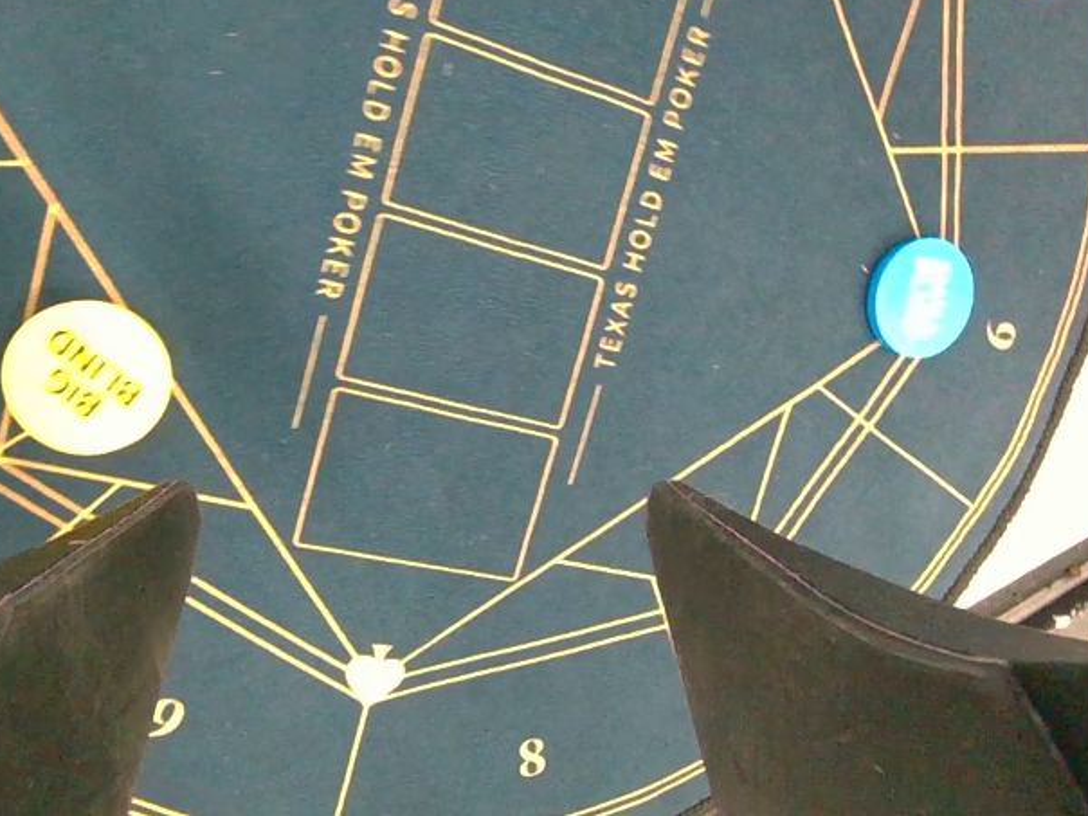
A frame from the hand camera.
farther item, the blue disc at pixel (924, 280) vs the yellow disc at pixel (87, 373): The blue disc.
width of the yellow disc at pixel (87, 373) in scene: 5.2 centimeters.
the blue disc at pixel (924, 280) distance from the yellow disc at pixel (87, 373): 32.9 centimeters.
